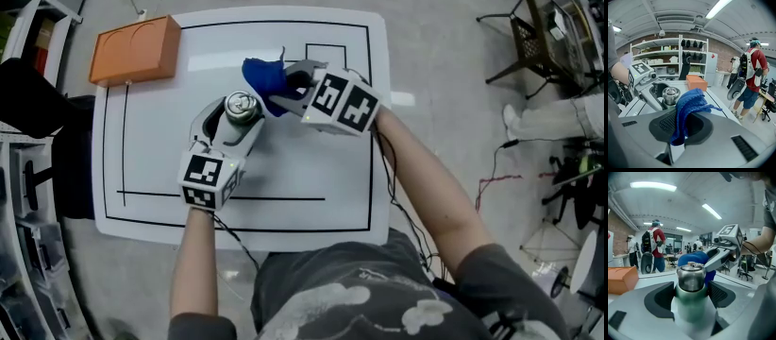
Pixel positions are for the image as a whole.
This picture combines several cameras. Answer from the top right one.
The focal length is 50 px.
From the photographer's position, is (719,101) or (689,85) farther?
(689,85)

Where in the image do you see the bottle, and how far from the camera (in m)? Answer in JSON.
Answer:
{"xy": [670, 94], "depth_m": 0.111}

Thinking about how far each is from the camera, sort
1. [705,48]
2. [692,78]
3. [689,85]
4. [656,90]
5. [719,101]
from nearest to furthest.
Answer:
[656,90]
[719,101]
[689,85]
[692,78]
[705,48]

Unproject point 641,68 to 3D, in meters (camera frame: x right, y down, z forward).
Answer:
(-0.175, -0.057, 0.113)

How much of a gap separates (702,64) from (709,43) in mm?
1585

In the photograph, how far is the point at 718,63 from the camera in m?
2.725

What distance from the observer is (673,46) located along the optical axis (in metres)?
1.776

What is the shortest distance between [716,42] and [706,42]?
138.7 cm

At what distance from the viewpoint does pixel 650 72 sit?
0.448 feet

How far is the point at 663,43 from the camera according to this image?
1422 millimetres

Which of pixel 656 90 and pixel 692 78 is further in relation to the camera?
pixel 692 78

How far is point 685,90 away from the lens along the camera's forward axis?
0.402 metres

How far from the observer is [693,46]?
4.882 feet

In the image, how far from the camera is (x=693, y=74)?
6.388 feet

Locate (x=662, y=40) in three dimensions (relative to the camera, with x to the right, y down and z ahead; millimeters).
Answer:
(-960, -1533, 1203)

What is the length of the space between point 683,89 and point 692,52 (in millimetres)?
1638

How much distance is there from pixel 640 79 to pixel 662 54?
2212mm

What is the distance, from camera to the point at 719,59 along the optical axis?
2670 mm
